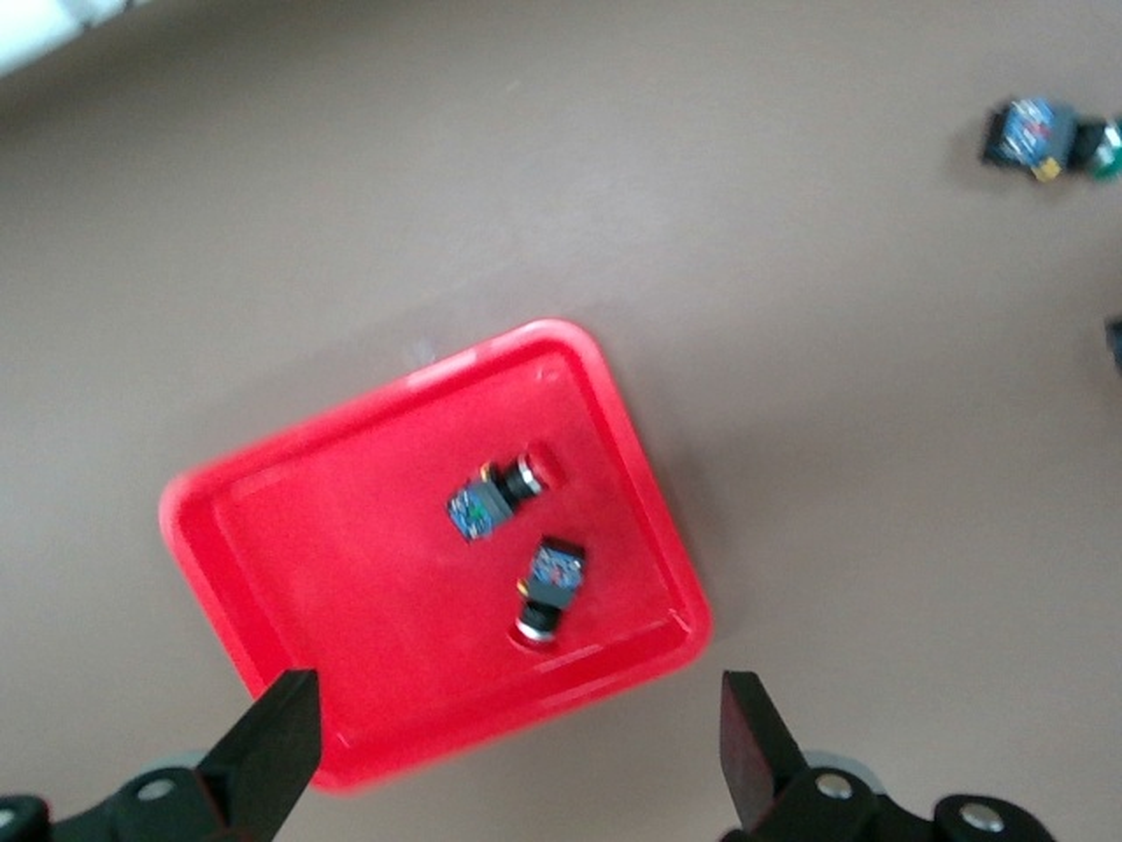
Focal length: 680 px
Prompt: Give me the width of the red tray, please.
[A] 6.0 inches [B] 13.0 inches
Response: [B] 13.0 inches

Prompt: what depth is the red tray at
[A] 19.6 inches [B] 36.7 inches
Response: [A] 19.6 inches

